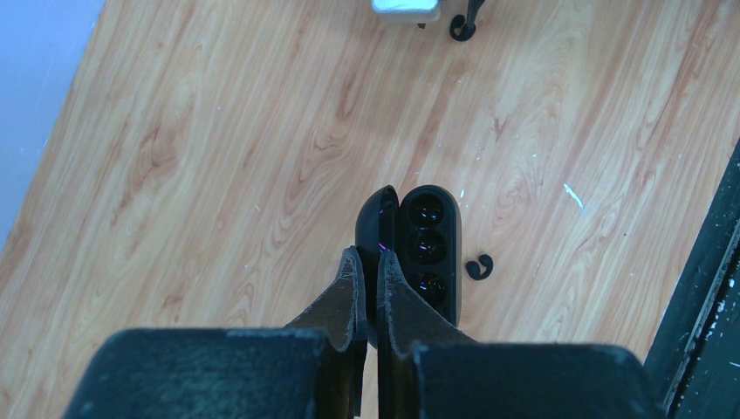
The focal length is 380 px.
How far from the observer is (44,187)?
461 millimetres

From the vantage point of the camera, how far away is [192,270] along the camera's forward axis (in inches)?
16.65

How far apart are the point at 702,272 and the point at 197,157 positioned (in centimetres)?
52.6

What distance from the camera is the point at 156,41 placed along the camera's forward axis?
0.448m

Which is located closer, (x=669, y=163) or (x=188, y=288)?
(x=669, y=163)

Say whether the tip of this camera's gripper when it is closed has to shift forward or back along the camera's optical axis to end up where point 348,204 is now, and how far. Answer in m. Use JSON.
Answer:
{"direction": "forward", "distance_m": 0.249}

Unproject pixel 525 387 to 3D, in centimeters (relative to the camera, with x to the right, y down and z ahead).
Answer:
(1.3, 1.5, 3.2)

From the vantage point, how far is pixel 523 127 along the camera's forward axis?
37.4cm

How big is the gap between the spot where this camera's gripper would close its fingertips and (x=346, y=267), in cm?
2.7

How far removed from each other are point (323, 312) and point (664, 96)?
1.358 ft

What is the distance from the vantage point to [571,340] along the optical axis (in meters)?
0.355

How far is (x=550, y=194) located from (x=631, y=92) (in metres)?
0.124

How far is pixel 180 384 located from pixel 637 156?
423 millimetres

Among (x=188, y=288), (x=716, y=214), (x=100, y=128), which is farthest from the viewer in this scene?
(x=100, y=128)

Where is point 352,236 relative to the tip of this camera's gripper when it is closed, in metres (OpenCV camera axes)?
(-0.023, 0.007, 0.246)

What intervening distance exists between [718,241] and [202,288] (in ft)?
1.697

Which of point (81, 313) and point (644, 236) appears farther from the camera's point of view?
point (81, 313)

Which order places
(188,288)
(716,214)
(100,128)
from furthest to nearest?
(100,128)
(188,288)
(716,214)

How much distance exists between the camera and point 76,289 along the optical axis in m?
0.446

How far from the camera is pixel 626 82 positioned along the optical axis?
36.1cm

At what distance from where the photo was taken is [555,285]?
36.0cm

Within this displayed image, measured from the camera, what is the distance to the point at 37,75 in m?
0.433

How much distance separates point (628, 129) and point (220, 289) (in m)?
0.449

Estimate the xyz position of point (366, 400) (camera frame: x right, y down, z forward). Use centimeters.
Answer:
(-0.3, 5.4, 10.8)

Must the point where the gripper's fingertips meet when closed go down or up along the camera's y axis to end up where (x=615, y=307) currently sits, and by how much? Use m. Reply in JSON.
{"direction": "down", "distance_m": 0.071}

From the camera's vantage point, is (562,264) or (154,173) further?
(154,173)

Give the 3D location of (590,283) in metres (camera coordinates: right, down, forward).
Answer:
(0.202, 0.066, 0.355)
